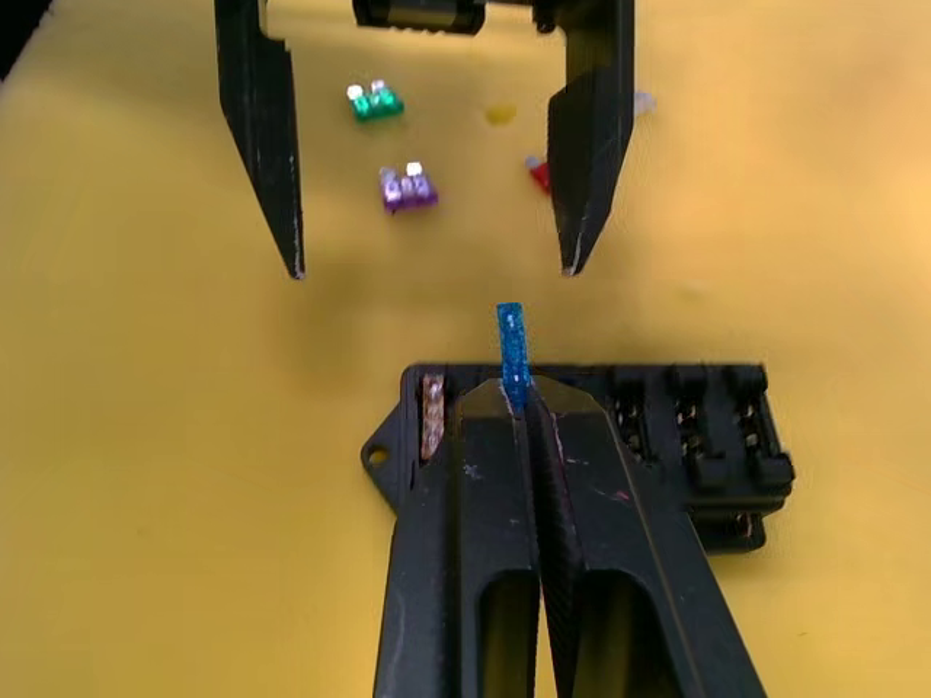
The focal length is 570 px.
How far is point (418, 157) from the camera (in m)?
0.211
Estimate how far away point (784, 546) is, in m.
0.152
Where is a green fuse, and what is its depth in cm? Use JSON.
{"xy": [380, 102], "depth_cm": 21.5}
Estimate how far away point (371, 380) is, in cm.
16.6
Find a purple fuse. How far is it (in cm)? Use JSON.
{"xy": [412, 189], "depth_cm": 19.3}
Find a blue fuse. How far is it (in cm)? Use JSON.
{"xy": [515, 370], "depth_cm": 9.8}
